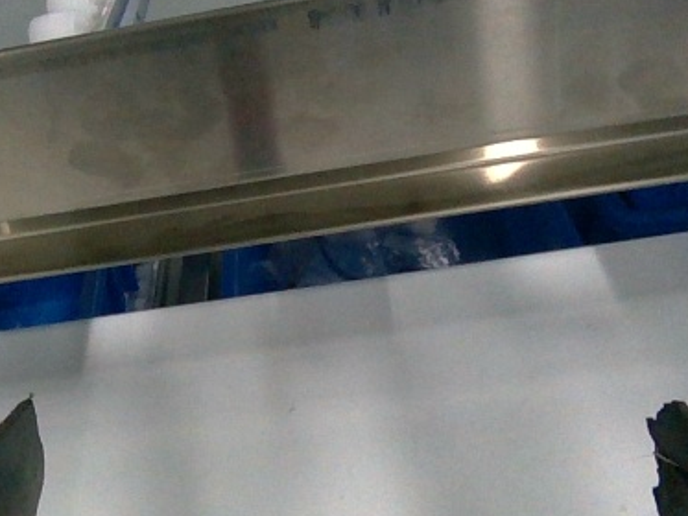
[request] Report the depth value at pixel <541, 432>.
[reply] About 32.3 cm from the camera.
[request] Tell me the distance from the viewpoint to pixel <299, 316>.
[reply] Roughly 37.5 cm.
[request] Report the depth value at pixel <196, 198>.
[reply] Its depth is about 28.8 cm.
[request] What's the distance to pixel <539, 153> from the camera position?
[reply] I'd say 29.1 cm.
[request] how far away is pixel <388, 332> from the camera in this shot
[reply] The depth is 36.4 cm.
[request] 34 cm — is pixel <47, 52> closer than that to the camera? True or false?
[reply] true
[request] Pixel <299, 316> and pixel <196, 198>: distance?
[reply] Close to 10.7 cm.
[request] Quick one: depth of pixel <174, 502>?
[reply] 31.2 cm, roughly.
